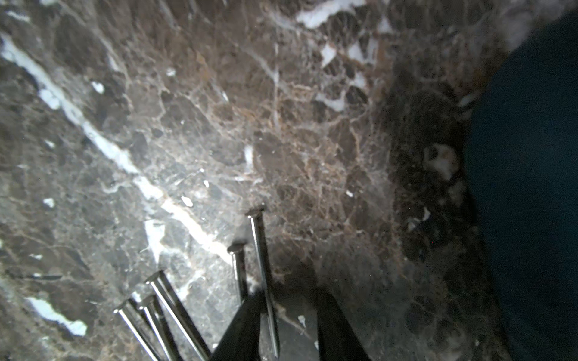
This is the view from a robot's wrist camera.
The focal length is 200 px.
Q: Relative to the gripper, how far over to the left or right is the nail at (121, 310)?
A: left: 3.2 inches
